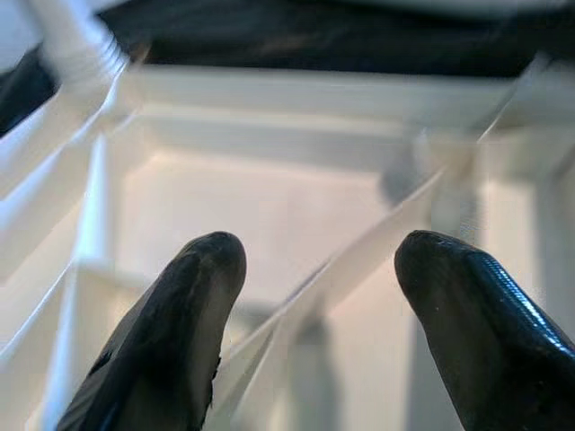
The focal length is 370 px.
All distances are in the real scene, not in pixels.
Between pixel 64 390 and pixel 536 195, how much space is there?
0.760 feet

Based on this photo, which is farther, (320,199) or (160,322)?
(320,199)

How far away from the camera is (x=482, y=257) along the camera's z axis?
0.244 ft

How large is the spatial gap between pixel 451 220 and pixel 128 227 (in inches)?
6.90

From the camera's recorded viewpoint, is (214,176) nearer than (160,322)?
No

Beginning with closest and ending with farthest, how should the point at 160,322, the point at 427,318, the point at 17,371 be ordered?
1. the point at 160,322
2. the point at 427,318
3. the point at 17,371

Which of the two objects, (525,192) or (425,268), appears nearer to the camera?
(425,268)

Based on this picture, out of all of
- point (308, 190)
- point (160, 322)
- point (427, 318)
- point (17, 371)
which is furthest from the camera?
point (308, 190)

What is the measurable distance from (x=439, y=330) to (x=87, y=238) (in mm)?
188

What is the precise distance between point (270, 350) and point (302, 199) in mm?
84

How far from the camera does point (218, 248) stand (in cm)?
8.9

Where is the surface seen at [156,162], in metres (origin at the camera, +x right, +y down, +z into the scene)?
(-0.090, -0.036, 0.242)

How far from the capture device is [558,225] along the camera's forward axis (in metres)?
0.166

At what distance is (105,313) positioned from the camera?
0.172 m

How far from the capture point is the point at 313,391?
0.142m

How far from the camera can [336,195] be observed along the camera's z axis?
0.198 meters

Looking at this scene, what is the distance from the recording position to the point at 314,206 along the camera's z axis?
0.651 feet

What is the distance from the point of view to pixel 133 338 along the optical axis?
0.060 m

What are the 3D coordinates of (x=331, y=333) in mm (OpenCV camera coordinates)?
(17, 51, 155)

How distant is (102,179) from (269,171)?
0.335 ft

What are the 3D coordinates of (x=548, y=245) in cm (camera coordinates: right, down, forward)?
(11.5, 1.3, 16.1)

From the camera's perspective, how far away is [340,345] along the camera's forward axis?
152mm

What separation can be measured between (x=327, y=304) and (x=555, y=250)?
0.104 m
